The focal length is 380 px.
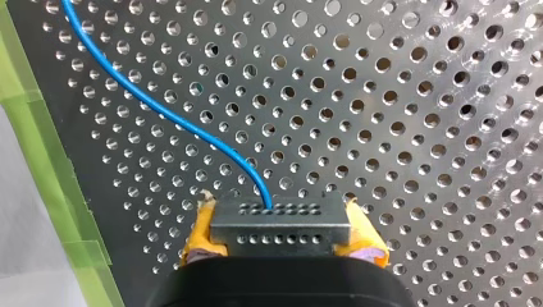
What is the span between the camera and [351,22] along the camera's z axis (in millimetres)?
227

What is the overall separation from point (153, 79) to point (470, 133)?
0.21 m

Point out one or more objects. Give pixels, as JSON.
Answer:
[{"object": "blue cable", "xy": [160, 109]}, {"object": "connector", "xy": [279, 221]}]

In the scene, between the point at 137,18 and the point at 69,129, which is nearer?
the point at 137,18

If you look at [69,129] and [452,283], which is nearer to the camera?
[452,283]

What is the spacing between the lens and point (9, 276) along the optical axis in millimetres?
376

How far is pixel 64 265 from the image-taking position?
347 millimetres

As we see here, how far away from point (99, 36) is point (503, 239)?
0.30 meters

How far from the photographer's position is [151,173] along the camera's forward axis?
292 millimetres

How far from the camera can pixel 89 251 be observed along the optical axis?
13.08 inches

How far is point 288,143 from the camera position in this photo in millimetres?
262

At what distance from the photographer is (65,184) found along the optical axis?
31.4cm

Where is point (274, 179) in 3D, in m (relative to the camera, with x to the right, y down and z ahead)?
(0.001, 0.011, 0.272)

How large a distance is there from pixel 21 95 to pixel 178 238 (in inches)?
6.37

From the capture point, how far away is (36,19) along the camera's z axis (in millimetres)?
270

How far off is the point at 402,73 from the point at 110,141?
212mm

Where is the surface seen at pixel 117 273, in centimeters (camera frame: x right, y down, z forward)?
(-13.4, 9.4, 33.4)

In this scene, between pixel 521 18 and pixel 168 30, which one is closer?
pixel 521 18
